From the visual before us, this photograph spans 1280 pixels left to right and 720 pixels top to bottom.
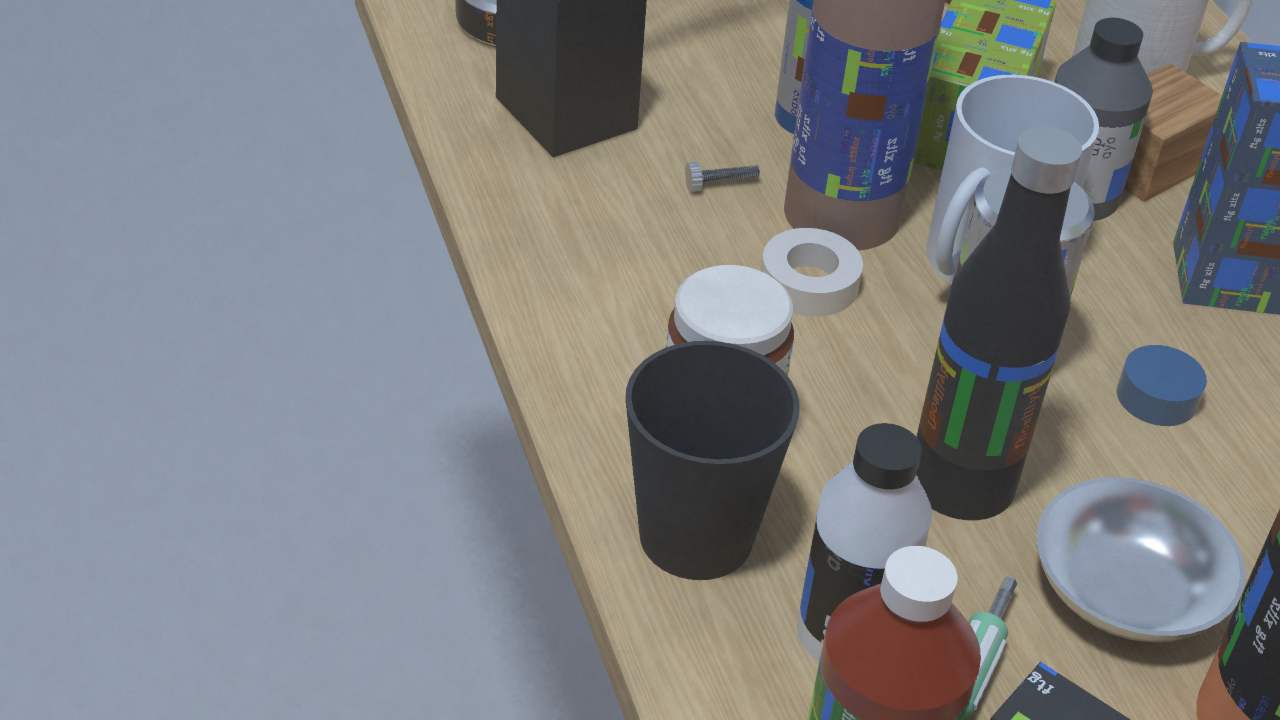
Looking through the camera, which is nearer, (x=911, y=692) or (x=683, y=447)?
(x=911, y=692)

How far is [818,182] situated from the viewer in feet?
3.726

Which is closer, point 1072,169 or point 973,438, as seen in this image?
point 1072,169

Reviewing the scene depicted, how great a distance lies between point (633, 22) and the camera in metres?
1.177

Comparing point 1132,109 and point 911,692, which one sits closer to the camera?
point 911,692

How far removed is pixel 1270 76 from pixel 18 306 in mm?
1744

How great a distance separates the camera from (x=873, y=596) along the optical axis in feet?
2.567

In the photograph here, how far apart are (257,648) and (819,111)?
1124mm

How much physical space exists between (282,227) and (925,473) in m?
1.653

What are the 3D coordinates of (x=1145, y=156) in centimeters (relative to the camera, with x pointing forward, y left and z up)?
(119.9, -32.9, 13.2)

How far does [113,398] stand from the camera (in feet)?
7.378

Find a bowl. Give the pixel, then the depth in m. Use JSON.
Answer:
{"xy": [1140, 559], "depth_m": 0.983}

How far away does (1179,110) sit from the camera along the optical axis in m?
1.204

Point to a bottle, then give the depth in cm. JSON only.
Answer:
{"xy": [899, 647], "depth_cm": 76.8}

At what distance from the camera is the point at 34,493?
213.0 cm

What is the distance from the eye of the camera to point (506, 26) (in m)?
1.204

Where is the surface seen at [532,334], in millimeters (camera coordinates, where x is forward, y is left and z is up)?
(1089, 64, 15)

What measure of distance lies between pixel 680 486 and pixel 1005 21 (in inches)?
19.60

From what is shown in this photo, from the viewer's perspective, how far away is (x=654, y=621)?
93.9cm
